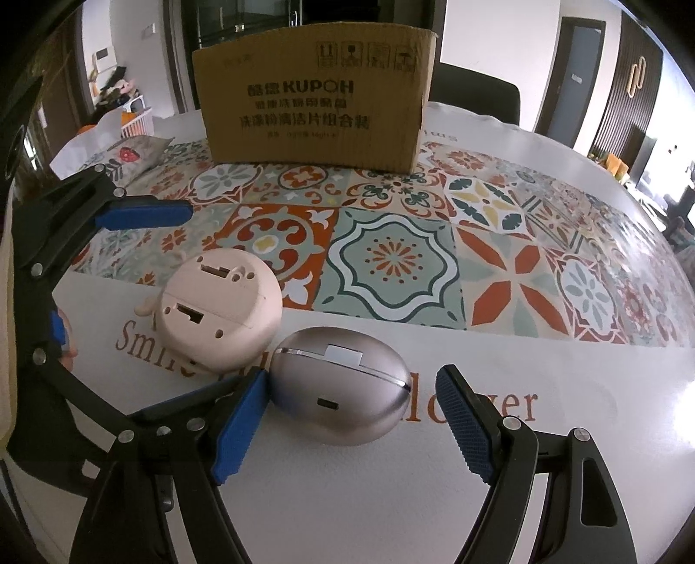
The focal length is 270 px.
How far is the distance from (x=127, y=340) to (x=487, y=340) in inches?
9.32

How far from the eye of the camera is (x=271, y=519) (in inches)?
3.47

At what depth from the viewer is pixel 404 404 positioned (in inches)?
4.11

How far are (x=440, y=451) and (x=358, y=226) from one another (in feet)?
0.526

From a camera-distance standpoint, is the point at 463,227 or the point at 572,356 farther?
the point at 463,227

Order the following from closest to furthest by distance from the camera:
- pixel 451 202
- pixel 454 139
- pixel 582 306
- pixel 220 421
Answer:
pixel 220 421 < pixel 582 306 < pixel 451 202 < pixel 454 139

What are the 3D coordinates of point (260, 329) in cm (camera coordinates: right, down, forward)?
(-4.2, 1.4, 11.7)

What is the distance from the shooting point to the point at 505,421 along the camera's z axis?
0.069 meters

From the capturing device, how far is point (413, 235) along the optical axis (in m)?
0.194

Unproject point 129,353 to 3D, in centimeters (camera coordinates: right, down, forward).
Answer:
(-14.9, 3.7, 13.1)

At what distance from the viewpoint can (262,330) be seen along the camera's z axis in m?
0.118

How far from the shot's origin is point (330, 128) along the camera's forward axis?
21.4cm

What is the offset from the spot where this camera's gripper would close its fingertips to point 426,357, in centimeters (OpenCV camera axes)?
(3.9, -0.5, 1.0)

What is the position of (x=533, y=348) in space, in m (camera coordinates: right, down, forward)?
(0.116, 0.032, 0.141)

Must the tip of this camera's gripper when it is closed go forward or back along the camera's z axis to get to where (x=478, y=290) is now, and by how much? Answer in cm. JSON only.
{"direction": "forward", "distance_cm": 3.7}

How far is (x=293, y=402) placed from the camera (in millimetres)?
100

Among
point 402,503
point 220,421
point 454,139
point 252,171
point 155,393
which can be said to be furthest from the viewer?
point 454,139

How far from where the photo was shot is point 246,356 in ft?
0.376

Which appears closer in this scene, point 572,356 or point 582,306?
point 572,356

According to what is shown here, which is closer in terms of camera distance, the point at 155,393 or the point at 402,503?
the point at 402,503

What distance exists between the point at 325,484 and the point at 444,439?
61mm

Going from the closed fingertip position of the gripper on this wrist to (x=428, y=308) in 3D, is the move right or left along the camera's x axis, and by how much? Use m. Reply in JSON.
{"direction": "right", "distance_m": 0.045}

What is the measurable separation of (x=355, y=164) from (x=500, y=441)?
0.257 metres

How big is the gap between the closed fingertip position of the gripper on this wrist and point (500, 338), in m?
0.092

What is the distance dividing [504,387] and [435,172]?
229mm

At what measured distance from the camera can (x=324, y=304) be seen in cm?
15.7

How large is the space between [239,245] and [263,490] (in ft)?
0.535
